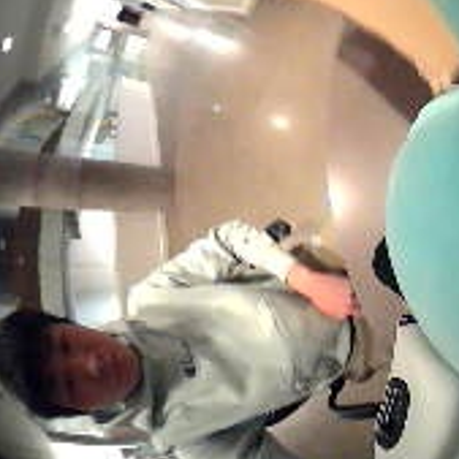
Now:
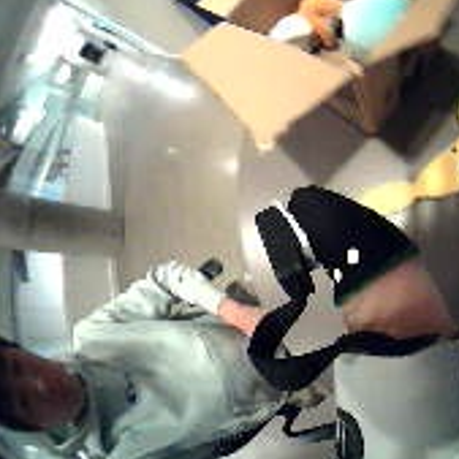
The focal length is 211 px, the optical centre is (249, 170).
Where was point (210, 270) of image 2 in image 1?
[276, 231]
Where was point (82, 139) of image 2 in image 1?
[128, 100]
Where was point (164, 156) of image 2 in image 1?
[213, 111]
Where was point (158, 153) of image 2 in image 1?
[209, 109]
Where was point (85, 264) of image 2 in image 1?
[136, 219]
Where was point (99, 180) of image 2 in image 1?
[147, 138]
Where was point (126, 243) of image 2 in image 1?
[177, 198]
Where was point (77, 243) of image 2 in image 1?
[127, 199]
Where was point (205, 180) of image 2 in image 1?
[257, 135]
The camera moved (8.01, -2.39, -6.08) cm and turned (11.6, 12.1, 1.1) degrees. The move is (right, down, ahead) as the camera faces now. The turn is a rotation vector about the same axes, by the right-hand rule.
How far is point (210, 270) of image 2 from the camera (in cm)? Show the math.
Match in image 1: (276, 231)
Lens distortion: too large to triangulate
Depth by eye ~ 55.8 cm
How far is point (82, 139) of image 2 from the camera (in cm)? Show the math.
Match in image 1: (128, 100)
Lens distortion: too large to triangulate
Depth by eye ~ 356.6 cm
